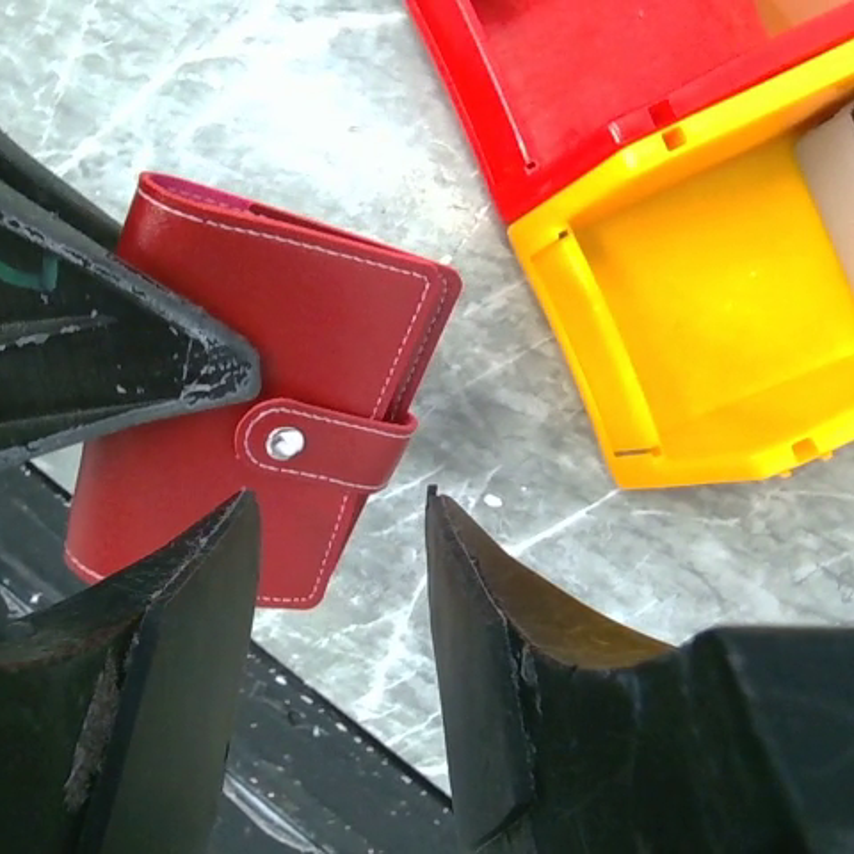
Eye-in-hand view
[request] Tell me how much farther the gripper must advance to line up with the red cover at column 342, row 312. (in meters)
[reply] 0.043 meters
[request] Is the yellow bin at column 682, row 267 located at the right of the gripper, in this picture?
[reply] yes
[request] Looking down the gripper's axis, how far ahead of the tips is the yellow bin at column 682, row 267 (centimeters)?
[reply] 16.7 centimeters
